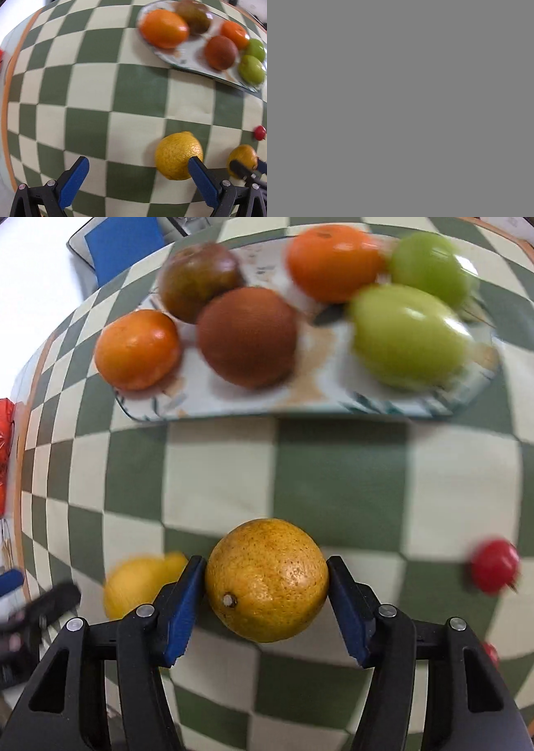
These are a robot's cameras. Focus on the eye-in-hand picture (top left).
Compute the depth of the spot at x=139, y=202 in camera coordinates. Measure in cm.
16.3
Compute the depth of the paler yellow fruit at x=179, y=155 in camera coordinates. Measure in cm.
11.9
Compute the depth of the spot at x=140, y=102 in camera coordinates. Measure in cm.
17.4
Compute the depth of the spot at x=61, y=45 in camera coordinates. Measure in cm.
19.3
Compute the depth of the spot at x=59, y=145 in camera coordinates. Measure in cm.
17.9
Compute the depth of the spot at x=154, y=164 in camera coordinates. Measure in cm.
16.7
